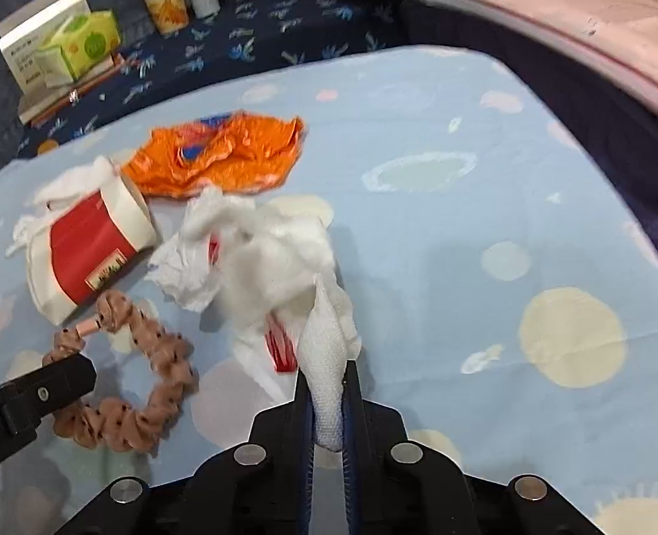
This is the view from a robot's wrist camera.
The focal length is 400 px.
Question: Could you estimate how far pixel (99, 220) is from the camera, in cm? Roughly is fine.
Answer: 20

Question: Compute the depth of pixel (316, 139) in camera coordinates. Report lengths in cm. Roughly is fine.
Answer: 27

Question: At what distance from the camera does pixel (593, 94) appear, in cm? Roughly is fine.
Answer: 43

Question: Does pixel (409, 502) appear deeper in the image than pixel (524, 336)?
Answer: nope

